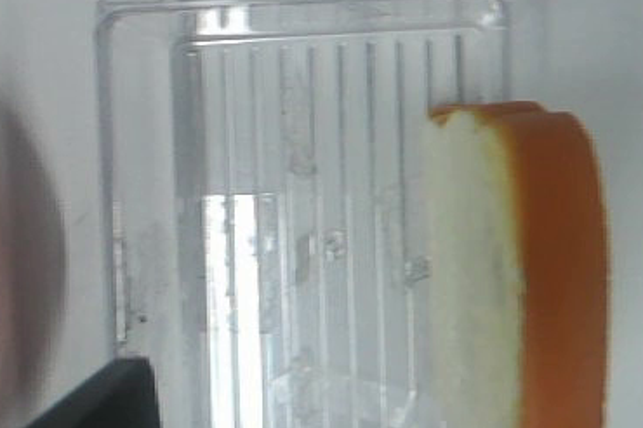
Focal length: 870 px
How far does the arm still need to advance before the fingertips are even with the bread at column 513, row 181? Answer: That'd be 0.087 m.
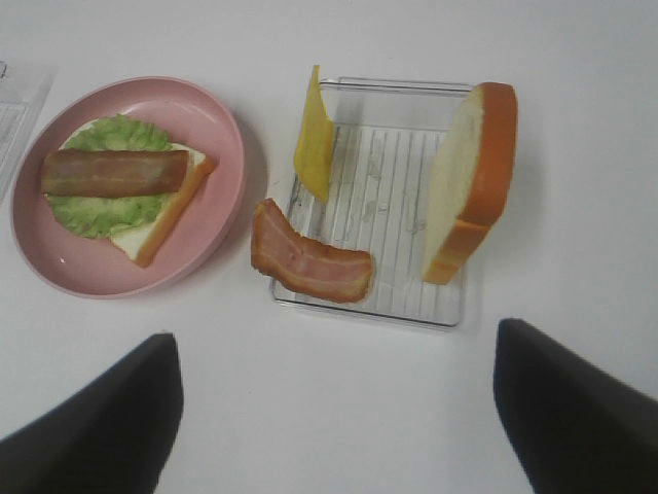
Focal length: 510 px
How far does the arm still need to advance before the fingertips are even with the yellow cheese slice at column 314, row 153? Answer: That'd be 0.310 m.
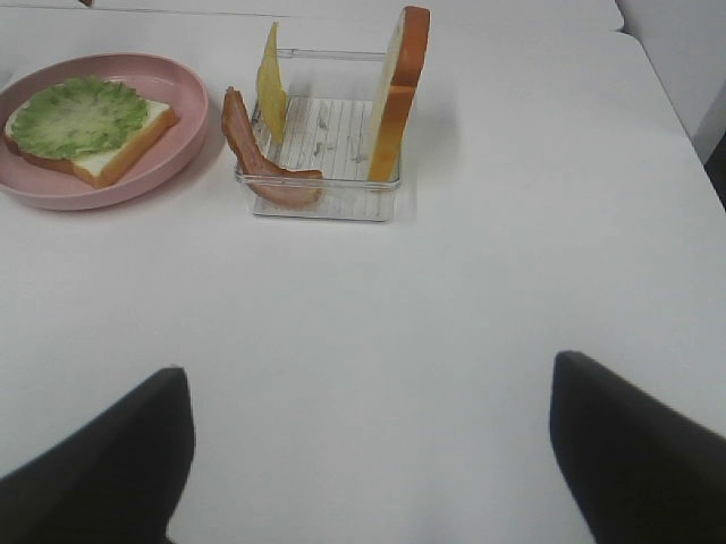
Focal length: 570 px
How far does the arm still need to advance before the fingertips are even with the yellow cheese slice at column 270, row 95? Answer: That'd be 0.441 m.
